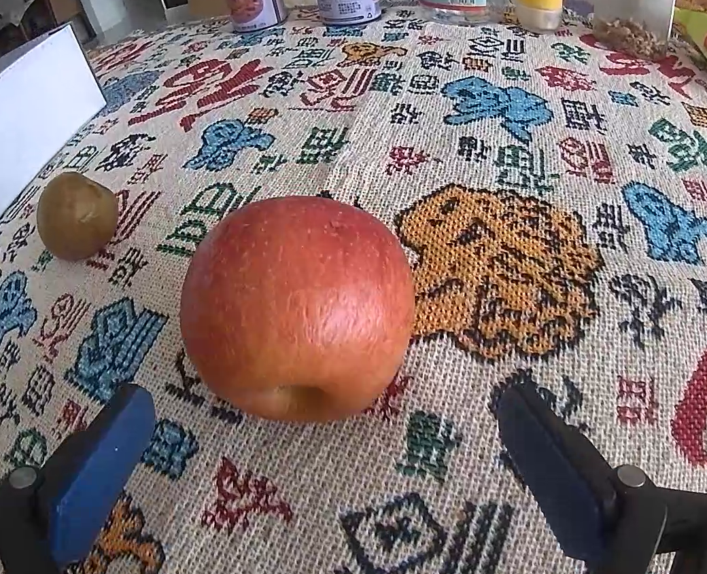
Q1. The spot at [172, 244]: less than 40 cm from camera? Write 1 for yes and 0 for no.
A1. 1

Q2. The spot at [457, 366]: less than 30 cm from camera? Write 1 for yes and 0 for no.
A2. 1

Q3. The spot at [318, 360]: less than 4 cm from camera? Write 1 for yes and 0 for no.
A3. 0

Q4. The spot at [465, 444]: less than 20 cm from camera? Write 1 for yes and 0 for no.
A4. 1

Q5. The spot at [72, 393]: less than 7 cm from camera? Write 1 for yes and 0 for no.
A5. 0

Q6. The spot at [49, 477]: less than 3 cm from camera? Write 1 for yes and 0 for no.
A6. 0

